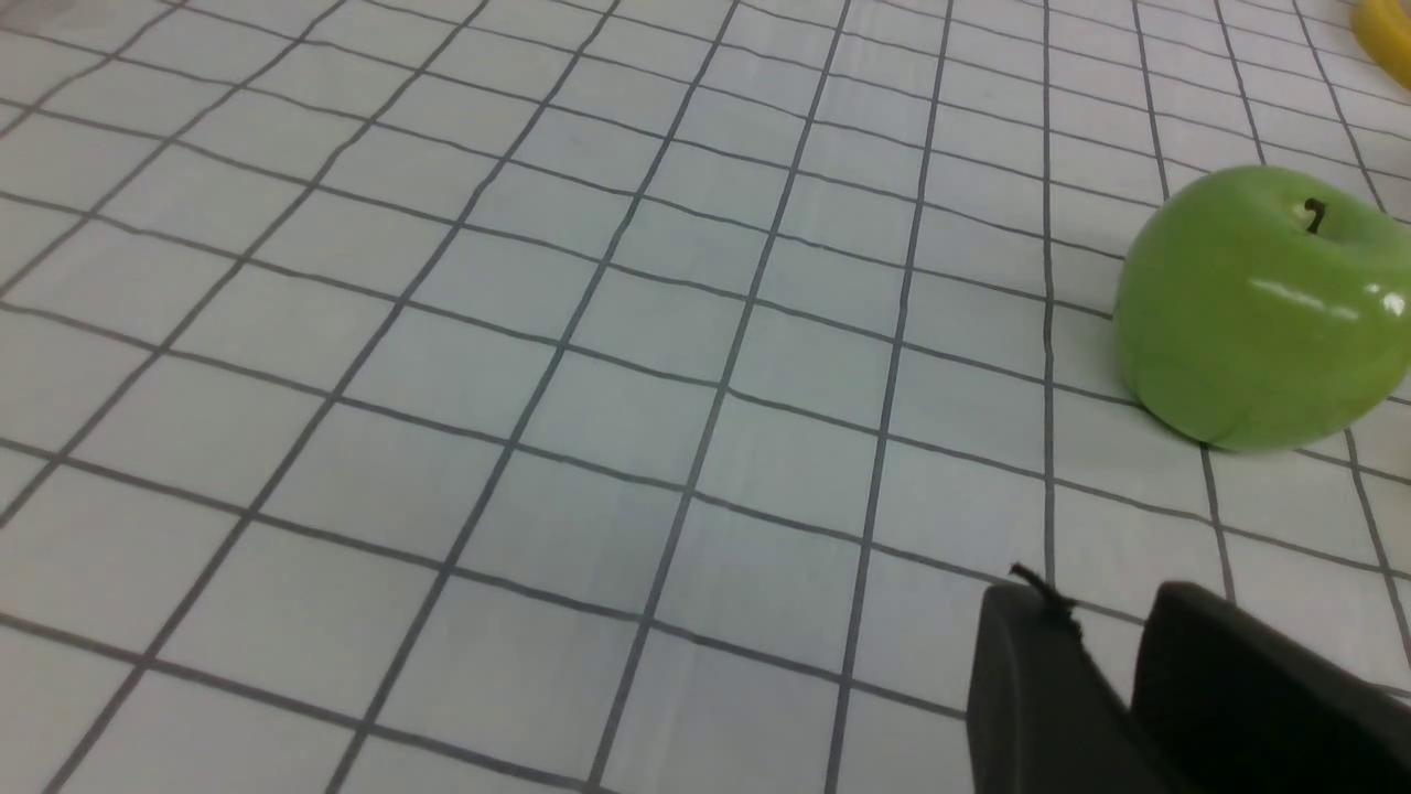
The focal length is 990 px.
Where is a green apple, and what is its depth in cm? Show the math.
Location: (1261, 321)
Opposite edges: (1262, 167), (1262, 449)
Size in pixels = 449 - 167 = 282 px
True size: about 7.9 cm
Distance = focal length * true size / size in pixels = 990 * 7.9 / 282 = 27.7 cm
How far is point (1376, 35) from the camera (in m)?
0.54
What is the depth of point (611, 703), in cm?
21.1
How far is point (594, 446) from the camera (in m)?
0.26
